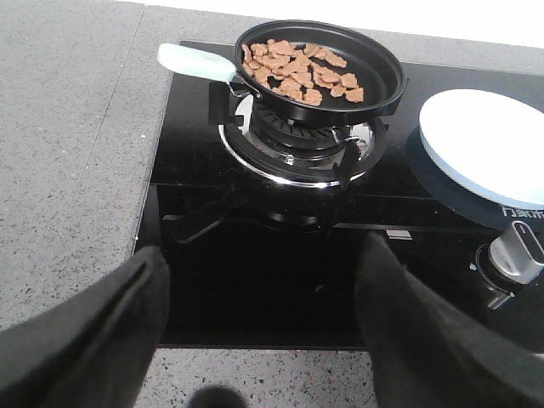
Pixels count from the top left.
> Is the spot at (526, 365) farther from the camera than the spot at (103, 67)?
no
> How far are the spot at (178, 354) and the spot at (103, 67) from each other? Tell me briefly.
About 363 millimetres, straight-line.
> Work out how far the spot at (26, 45) is from the spot at (526, 365). Tell me briefly.
~595 millimetres
> Depth-wise, the spot at (395, 340) or the spot at (268, 16): which comes first? Tell me briefly.
The spot at (395, 340), I think.
> how far away is the spot at (26, 45) from the camera in this shot
Tell me briefly.
Roughly 512 millimetres.
> the depth at the spot at (178, 354)? Tell me briefly.
I'd estimate 284 millimetres.
> how far away is the spot at (315, 285) from the camera in this shot
Tell me briefly.
Looks like 329 millimetres.
